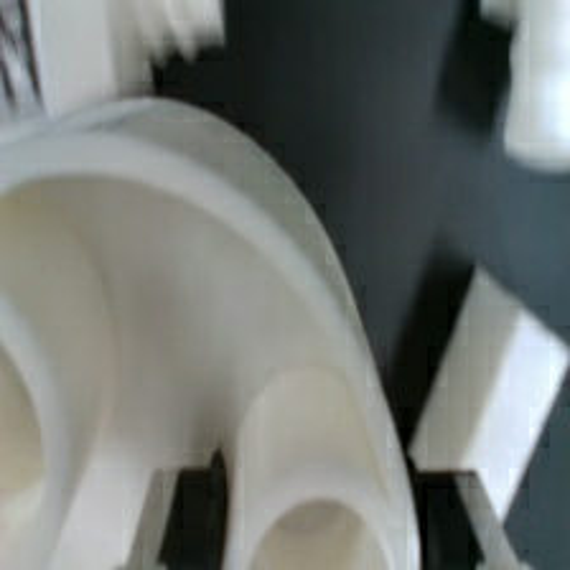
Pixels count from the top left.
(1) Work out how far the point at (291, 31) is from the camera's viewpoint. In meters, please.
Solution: I'd say 0.139 m.
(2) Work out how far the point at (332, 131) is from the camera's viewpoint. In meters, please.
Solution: I'd say 0.145 m.
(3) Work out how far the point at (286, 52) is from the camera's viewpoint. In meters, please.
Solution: I'd say 0.140 m.
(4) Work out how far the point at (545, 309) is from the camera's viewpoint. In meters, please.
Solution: I'd say 0.159 m.
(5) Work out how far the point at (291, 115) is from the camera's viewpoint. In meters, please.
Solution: I'd say 0.143 m.
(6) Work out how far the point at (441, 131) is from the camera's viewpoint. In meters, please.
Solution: I'd say 0.146 m.
